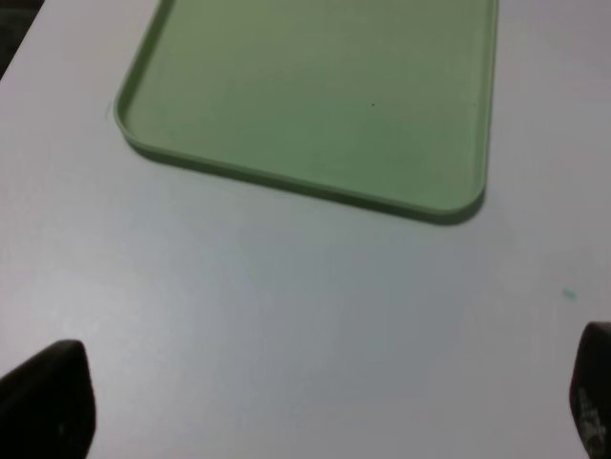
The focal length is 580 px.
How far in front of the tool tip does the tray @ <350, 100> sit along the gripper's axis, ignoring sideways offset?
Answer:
I'd say 357mm.
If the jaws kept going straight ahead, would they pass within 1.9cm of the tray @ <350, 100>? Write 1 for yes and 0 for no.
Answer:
0
